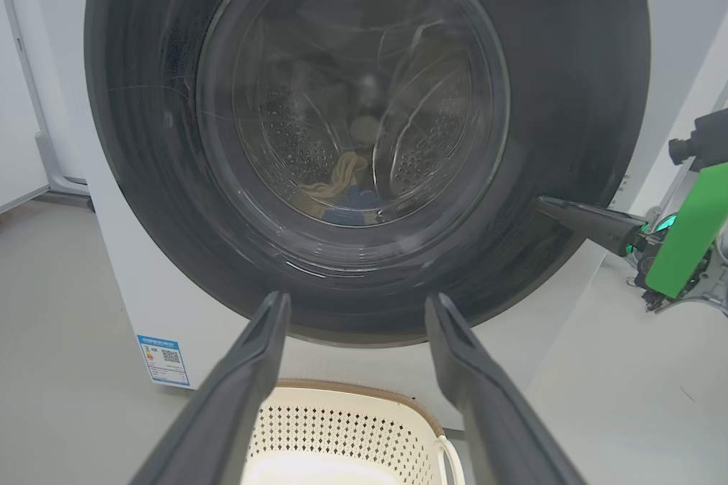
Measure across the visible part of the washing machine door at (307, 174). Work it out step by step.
True size ≈ 46.3 cm
Opposite edges: (114, 174), (623, 174)
Apparent size = 623 − 114 = 509 px
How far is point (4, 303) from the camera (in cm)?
77.3
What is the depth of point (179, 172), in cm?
36.7
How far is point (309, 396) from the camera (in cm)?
49.6
